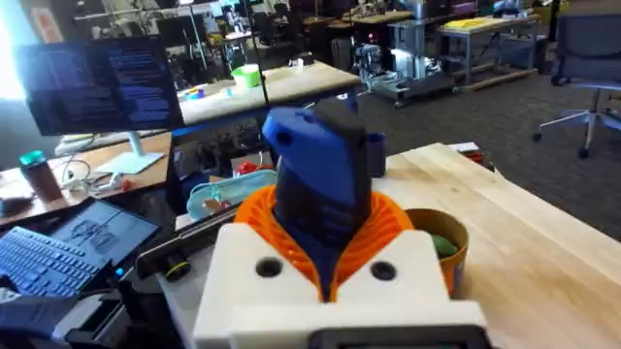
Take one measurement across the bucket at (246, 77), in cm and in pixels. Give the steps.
Actual span ≈ 17.1 cm
Opposite edges: (234, 79), (259, 74)
Span in pixels = √((259 - 234)² + (79 - 74)²) = 25 px
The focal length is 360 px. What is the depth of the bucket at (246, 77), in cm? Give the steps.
Distance from the camera = focal length × actual span / span in pixels = 360 × 17.1 / 25 = 246.2 cm
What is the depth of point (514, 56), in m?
3.92
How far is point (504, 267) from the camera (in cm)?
60.6
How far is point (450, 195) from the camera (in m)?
0.82
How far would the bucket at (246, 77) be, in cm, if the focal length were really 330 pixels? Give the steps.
Distance from the camera = focal length × actual span / span in pixels = 330 × 17.1 / 25 = 225.7 cm
